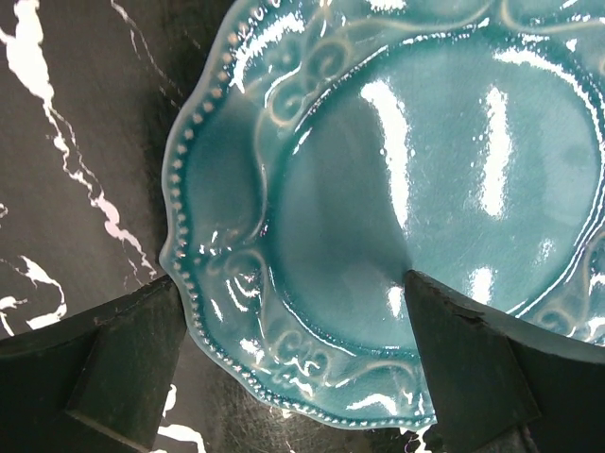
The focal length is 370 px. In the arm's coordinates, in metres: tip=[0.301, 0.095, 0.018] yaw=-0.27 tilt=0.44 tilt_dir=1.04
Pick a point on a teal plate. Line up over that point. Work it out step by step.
Teal plate: pixel (357, 142)
Where the gripper would land: (299, 277)
Gap right in the image ≈ 0.020 m
Gap up in the image ≈ 0.055 m
Image right, in the arm's axes = (cos(yaw), sin(yaw)) = (cos(-0.27), sin(-0.27)) = (0.964, -0.267)
Image up, in the arm's axes = (-sin(yaw), cos(yaw)) = (0.267, 0.964)
Move = gap right * image right + gap up * image up = 0.020 * (0.964, -0.267) + 0.055 * (0.267, 0.964) = (0.034, 0.048) m
Goal = tip + move = (0.301, 0.095) + (0.034, 0.048) = (0.335, 0.143) m
Distance to move = sqrt(0.034^2 + 0.048^2) = 0.059 m
Lined up before moving (within 0.02 m)? 0.059 >= 0.02, so no
